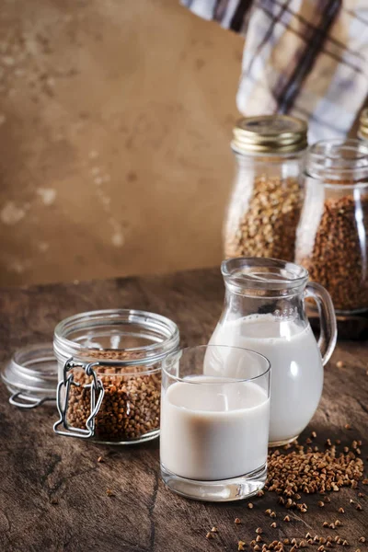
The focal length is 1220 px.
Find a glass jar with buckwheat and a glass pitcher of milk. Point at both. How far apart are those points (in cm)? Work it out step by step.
Glass jar with buckwheat: pixel (266, 187), depth ≈ 120.5 cm
Glass pitcher of milk: pixel (277, 337), depth ≈ 94.8 cm
Offset across the image ≈ 13.6 cm
Depth offset = 120.5 - 94.8 = 25.7 cm
Total distance = sqrt(offset across the image^2 + depth offset^2) = sqrt(13.6^2 + 25.7^2) = 29.1 cm
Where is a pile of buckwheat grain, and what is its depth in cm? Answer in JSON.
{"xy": [312, 472], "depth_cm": 92.8}
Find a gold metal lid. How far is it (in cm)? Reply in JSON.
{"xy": [270, 134], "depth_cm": 118.6}
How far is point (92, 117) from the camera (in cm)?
159.7
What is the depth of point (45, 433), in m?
0.99
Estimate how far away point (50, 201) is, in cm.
163.0
